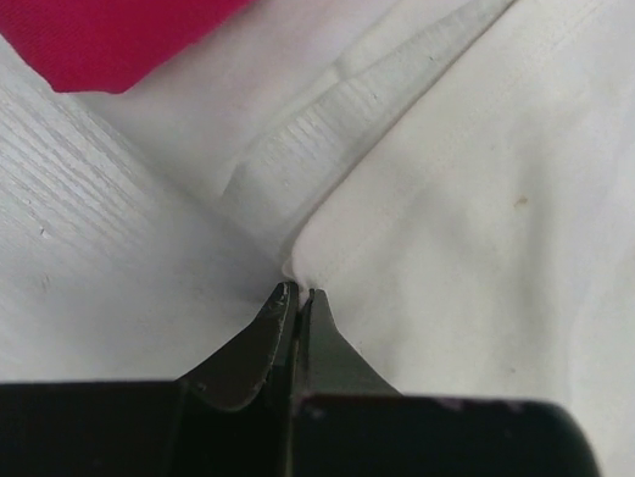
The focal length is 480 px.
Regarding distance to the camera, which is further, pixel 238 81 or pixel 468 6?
pixel 468 6

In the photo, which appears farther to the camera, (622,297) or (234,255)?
(622,297)

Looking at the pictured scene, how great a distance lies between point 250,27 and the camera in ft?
0.350

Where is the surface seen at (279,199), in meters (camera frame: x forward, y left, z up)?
(0.141, 0.011, 0.011)

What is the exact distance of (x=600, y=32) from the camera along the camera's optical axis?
0.472 feet

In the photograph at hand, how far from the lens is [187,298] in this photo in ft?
0.475

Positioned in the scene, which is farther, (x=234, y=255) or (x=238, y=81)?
(x=234, y=255)

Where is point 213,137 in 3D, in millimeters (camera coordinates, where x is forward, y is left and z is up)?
(116, 25, 24)

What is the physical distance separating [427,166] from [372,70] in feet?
0.108

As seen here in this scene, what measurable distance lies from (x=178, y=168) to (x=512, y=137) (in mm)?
100

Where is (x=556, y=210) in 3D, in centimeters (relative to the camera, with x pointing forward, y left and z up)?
(16.1, -8.1, 1.0)

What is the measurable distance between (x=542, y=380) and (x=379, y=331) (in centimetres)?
7.5

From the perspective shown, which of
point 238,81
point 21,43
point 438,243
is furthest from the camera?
point 438,243

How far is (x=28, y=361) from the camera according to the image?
0.462 feet

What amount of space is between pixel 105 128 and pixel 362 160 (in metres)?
0.071

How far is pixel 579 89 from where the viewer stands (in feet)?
0.487

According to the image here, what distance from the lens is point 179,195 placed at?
13.4 cm

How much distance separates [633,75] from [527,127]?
39 millimetres

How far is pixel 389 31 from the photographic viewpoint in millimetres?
120

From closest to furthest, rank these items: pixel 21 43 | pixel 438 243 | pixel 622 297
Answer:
pixel 21 43 < pixel 438 243 < pixel 622 297

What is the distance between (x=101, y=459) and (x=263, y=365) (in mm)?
56

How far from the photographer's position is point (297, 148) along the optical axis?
0.137m

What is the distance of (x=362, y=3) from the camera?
0.363ft
